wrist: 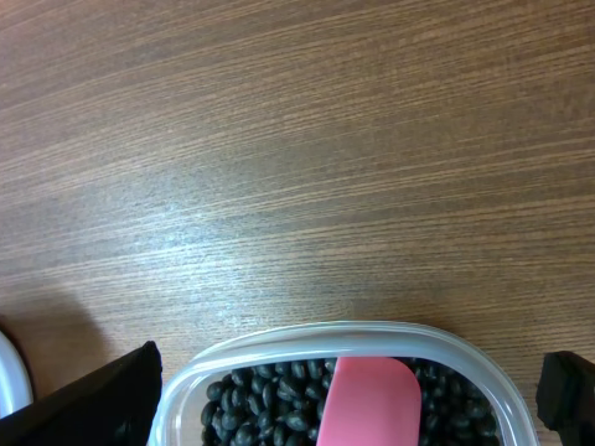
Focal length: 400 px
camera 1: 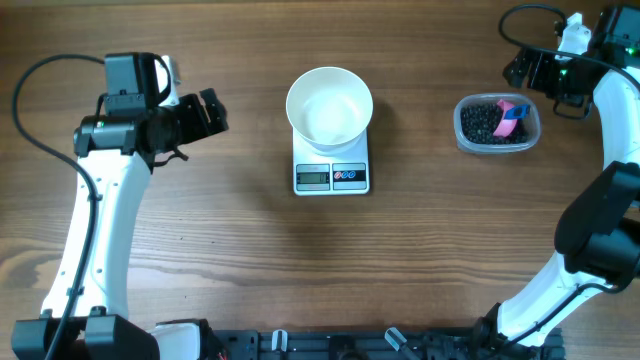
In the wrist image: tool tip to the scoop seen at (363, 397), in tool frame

Right 0.3 centimetres, then down 5.1 centimetres, then forward 3.8 centimetres

